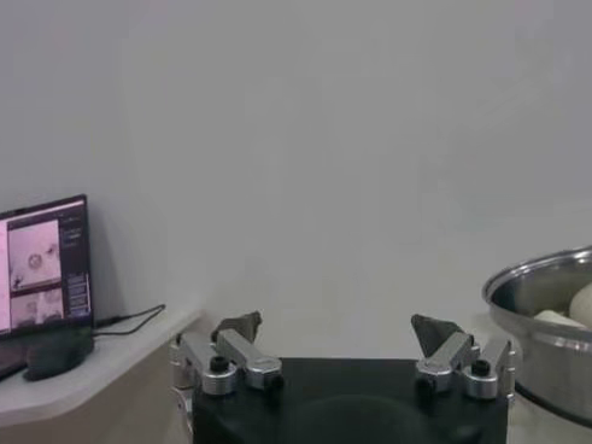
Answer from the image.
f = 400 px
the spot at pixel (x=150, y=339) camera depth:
592 millimetres.
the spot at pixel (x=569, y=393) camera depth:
272 millimetres.
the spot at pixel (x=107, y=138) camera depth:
789 millimetres.
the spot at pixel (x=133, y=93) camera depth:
771 millimetres.
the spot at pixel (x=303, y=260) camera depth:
716 millimetres.
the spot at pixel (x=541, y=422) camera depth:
304 millimetres.
